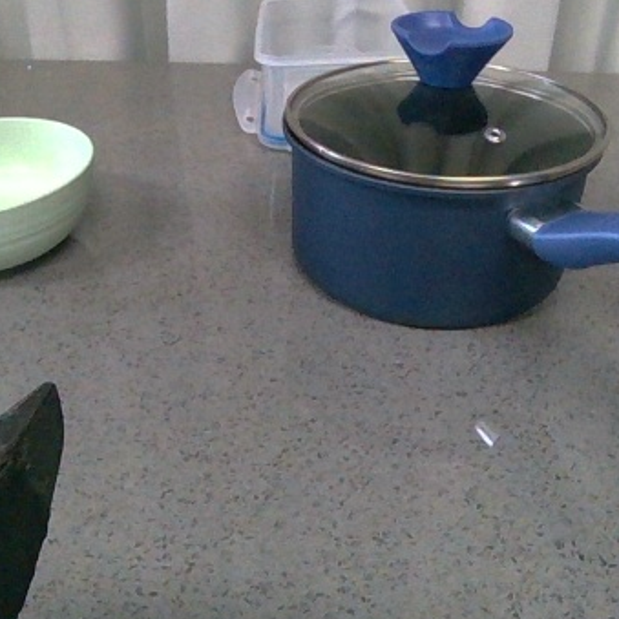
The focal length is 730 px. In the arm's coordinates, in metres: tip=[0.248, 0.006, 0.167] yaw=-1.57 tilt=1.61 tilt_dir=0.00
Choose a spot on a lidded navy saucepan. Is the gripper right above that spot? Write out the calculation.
Lidded navy saucepan: pixel (440, 223)
Spot straight below the gripper: below the picture
Offset right in the picture: about 0.061 m
Offset up in the picture: about 0.226 m
Picture right, in the arm's axes = (cos(yaw), sin(yaw)) = (cos(-1.57), sin(-1.57)) = (0.001, -1.000)
Picture up, in the arm's axes = (-sin(yaw), cos(yaw)) = (1.000, 0.001)
Move = offset right * picture right + offset up * picture up = 0.061 * (0.001, -1.000) + 0.226 * (1.000, 0.001) = (0.226, -0.061) m
New position = tip + move = (0.248, 0.006) + (0.226, -0.061) = (0.474, -0.055) m
Length of the move = sqrt(0.226^2 + (-0.061)^2) = 0.234 m
Lined up (within 0.02 m)? 0.234 >= 0.02, so no
